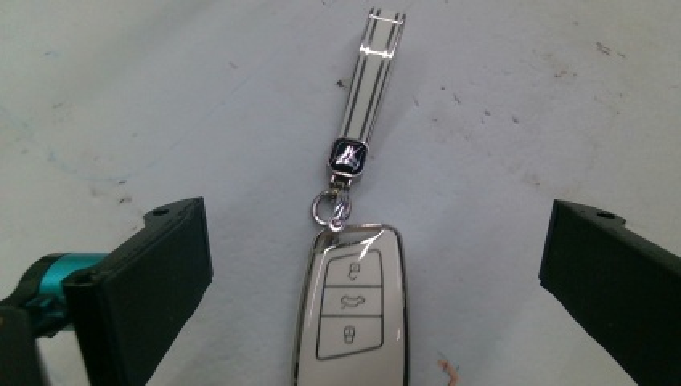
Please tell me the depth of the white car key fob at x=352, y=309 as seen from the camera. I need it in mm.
about 123 millimetres
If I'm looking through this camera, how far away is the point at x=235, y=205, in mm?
about 153 millimetres
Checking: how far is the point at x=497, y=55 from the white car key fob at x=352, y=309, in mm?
about 153 millimetres
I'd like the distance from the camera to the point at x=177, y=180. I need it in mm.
about 157 millimetres
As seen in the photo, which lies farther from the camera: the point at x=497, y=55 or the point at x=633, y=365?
the point at x=497, y=55
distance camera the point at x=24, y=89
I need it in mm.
about 173 millimetres
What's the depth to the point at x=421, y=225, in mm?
about 151 millimetres
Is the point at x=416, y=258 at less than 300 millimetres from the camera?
yes
